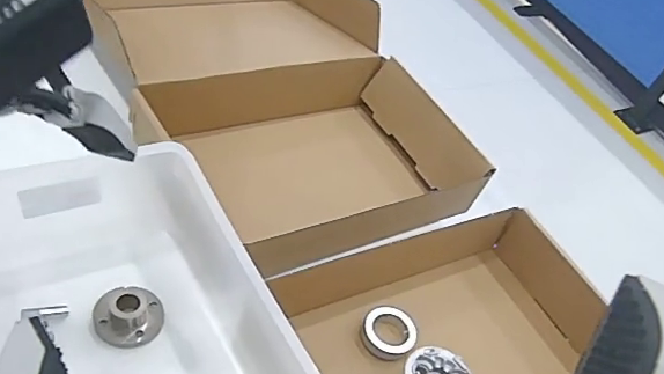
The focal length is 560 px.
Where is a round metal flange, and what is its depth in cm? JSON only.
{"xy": [130, 313], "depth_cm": 42.7}
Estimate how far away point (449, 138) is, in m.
0.624
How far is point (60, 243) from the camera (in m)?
0.463
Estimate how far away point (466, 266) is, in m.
0.575
